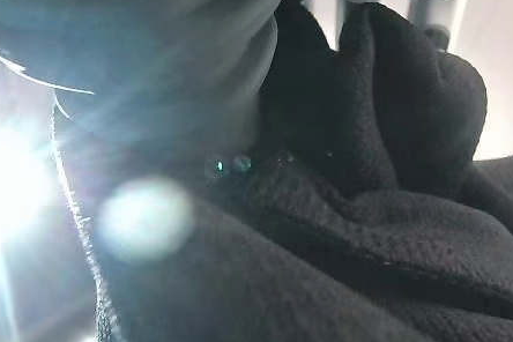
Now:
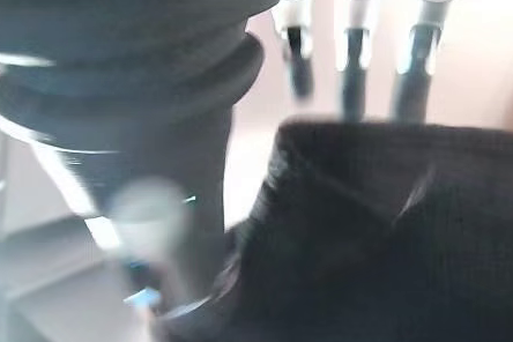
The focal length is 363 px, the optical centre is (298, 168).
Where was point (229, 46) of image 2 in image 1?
on the gripper
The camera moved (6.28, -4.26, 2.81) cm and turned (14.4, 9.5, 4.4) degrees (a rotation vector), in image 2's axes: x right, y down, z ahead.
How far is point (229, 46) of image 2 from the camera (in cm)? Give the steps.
Match in image 1: it moves with the camera, so can't triangulate
Depth ≈ 5.2 cm
